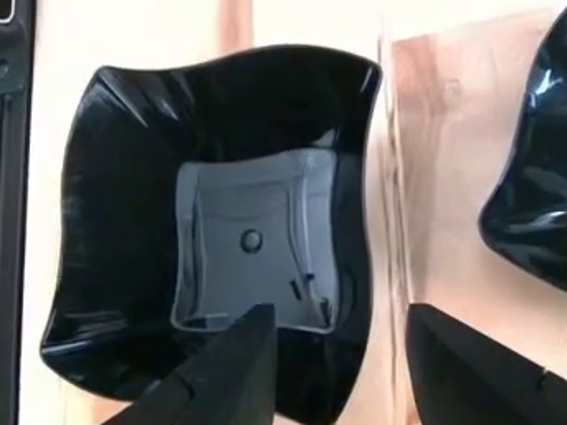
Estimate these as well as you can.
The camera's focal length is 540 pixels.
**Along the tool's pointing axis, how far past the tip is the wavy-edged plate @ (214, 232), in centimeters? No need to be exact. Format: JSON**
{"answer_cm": 6}

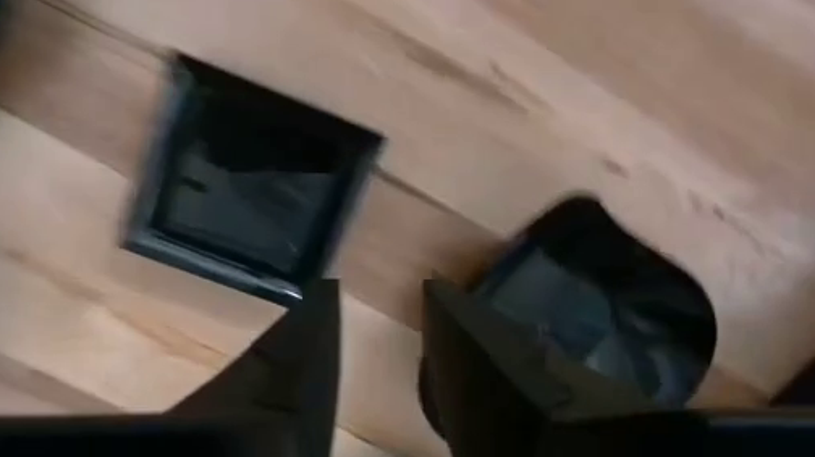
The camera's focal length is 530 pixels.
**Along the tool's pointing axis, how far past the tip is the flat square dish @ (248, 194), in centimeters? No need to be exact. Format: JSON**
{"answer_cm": 6}

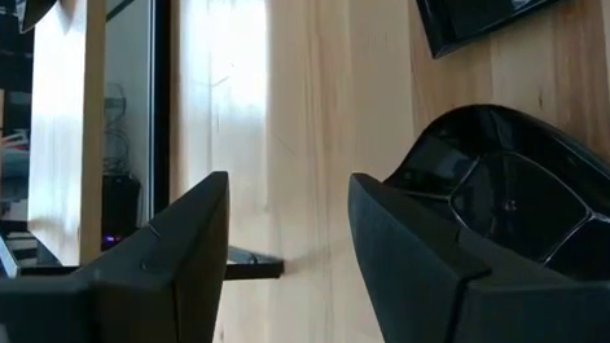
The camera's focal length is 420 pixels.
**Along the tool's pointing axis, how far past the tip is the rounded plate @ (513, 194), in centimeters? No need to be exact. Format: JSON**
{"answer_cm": 7}

